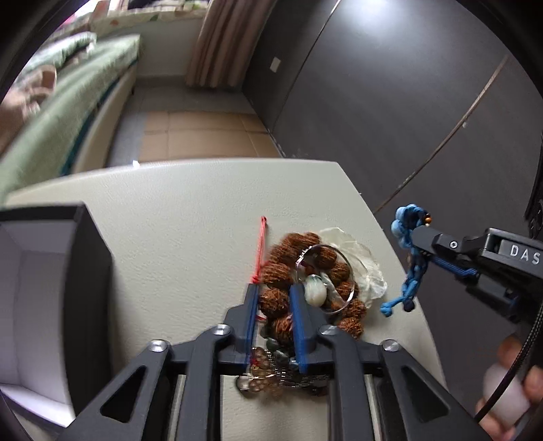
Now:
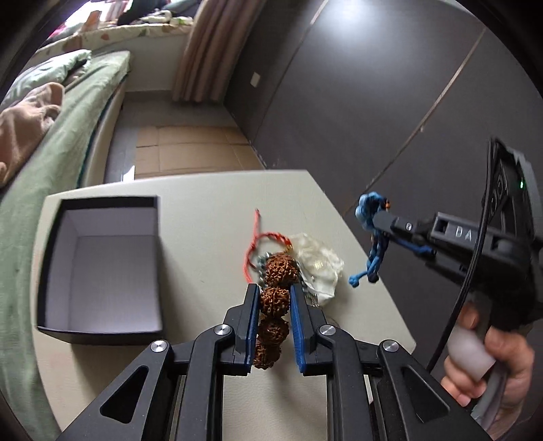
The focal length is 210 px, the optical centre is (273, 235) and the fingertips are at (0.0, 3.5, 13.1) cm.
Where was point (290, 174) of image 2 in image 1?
[313, 164]
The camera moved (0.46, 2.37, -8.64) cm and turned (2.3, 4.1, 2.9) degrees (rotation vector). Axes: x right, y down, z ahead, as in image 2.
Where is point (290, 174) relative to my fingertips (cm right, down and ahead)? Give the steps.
Same point in image 1: (313, 164)
Lens distortion: small
Without the rotation = (313, 164) rotated by (-2.3, -4.1, -2.9) degrees = (294, 172)
Shift in x = 294 − 290 = 4 px, too small to triangulate
Estimated depth ≈ 35.1 cm
Right of the camera ≈ 2.9 cm
Down from the camera ≈ -10.7 cm
From the fingertips = (right, down, depth) − fingertips = (2.9, -10.7, 35.1) − (0.0, 3.5, 13.1) = (2.9, -14.2, 22.0) cm
If I closed now, would that point be between the fingertips? no
